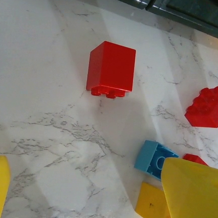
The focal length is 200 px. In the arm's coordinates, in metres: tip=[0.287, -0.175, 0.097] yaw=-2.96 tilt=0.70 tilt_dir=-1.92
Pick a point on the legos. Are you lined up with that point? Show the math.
Legos: pixel (110, 68)
Going straight down, the gripper lands at: (47, 144)
Error right in the picture ~ 0.046 m
Error up in the picture ~ 0.066 m
Picture right, in the arm's axes = (cos(yaw), sin(yaw)) = (cos(-2.96), sin(-2.96)) = (-0.984, -0.181)
Picture up, in the arm's axes = (-sin(yaw), cos(yaw)) = (0.181, -0.984)
Move = error right * picture right + error up * picture up = 0.046 * (-0.984, -0.181) + 0.066 * (0.181, -0.984) = (-0.033, -0.073) m
New position = tip + move = (0.287, -0.175) + (-0.033, -0.073) = (0.254, -0.248) m
Distance to move = sqrt((-0.033)**2 + (-0.073)**2) = 0.080 m
Lined up (within 0.02 m)? 0.080 >= 0.02, so no
